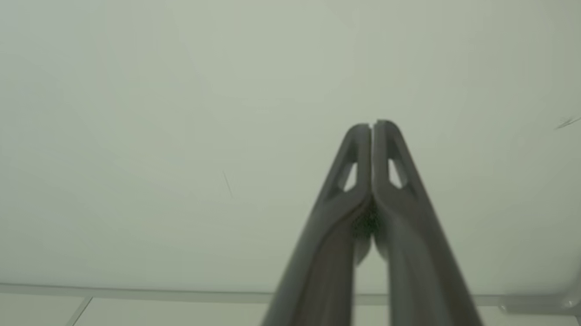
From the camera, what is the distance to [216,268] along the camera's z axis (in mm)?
1133

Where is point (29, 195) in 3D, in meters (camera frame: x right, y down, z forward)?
(-0.598, 0.074, 1.081)

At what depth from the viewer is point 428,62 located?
0.763 metres

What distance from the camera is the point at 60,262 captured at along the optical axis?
120.8 cm

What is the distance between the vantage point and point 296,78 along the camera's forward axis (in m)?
0.819

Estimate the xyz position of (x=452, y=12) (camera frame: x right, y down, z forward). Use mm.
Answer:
(277, -261, 705)

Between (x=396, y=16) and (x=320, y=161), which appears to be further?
(x=320, y=161)

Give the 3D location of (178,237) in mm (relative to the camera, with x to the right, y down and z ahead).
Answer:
(-267, 178, 1090)

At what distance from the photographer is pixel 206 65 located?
0.828 m

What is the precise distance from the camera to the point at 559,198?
876 mm

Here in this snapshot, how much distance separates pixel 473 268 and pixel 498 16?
0.623 meters

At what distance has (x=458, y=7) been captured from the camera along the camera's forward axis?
2.291 ft

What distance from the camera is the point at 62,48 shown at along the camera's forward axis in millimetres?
848

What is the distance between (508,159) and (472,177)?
0.083 metres

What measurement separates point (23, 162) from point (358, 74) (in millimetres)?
762

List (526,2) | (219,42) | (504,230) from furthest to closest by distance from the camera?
(504,230)
(219,42)
(526,2)

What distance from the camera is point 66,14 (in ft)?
2.654

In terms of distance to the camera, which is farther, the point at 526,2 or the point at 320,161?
the point at 320,161

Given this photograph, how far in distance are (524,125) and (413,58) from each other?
0.268 meters

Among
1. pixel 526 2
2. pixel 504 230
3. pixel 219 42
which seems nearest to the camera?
pixel 526 2

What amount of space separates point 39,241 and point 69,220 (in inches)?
5.07

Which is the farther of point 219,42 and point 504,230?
point 504,230

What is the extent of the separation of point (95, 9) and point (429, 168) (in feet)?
2.299
